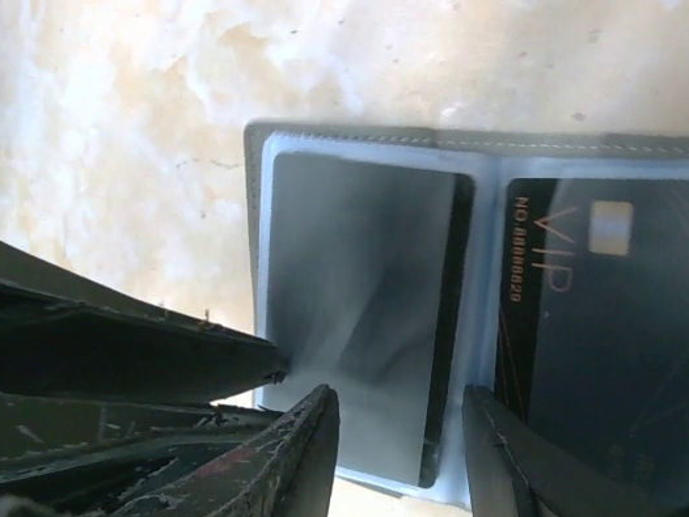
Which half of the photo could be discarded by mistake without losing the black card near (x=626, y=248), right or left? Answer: Left
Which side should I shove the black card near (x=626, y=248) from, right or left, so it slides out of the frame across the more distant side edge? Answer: Right
